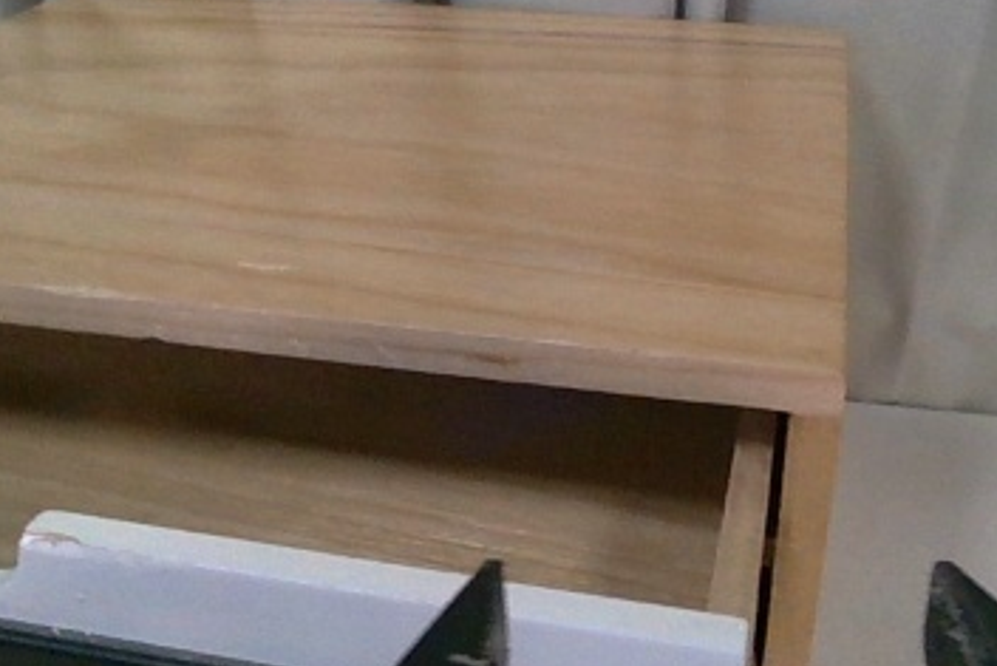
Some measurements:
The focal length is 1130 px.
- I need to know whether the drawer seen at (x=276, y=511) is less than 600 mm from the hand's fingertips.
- Yes
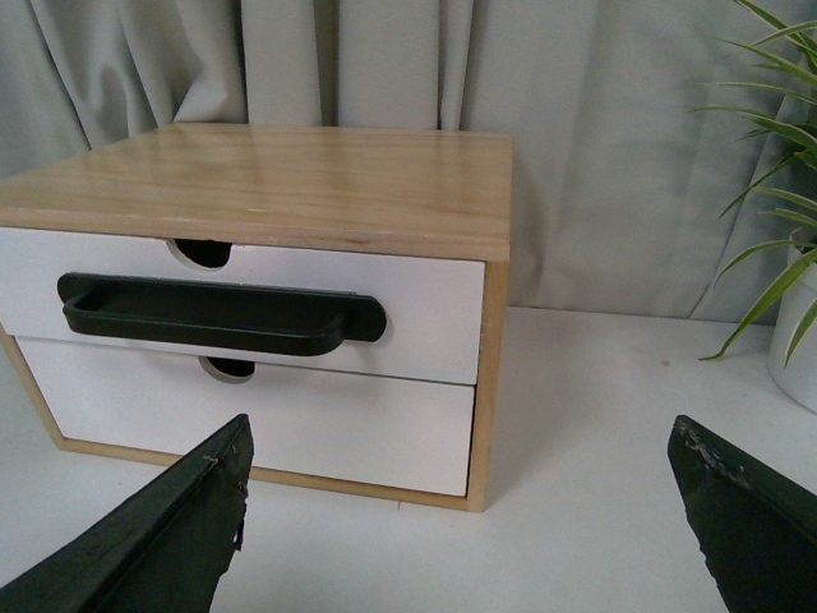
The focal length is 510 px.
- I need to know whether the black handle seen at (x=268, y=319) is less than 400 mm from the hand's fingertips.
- Yes
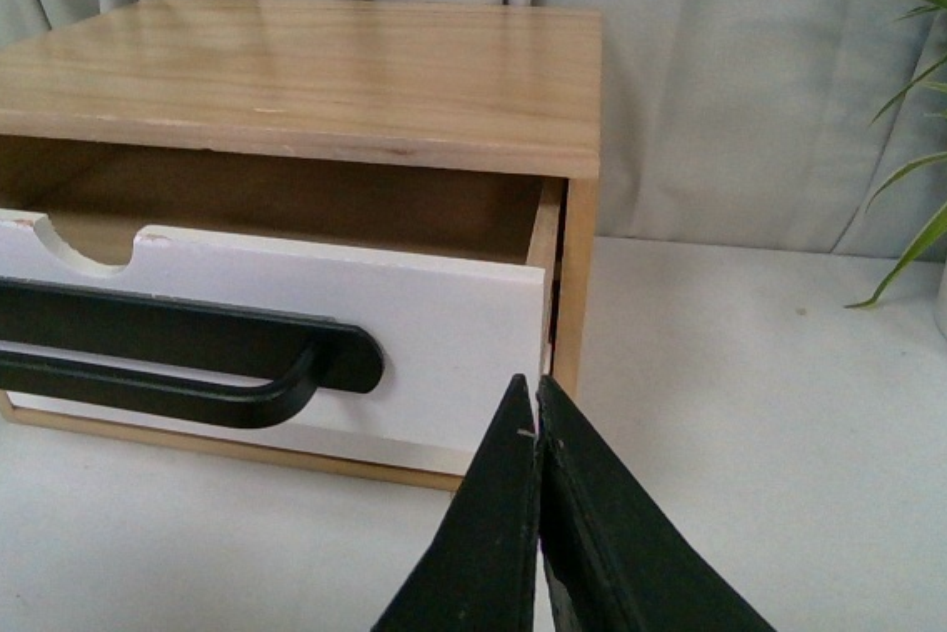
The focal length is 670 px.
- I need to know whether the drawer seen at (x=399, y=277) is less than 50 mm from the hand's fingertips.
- No
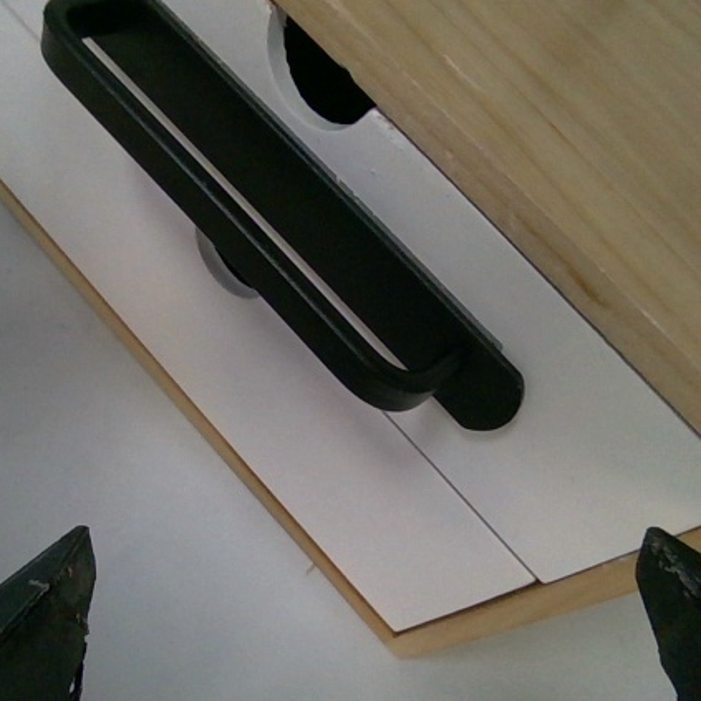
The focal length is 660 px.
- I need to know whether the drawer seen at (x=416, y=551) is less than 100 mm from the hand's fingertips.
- No
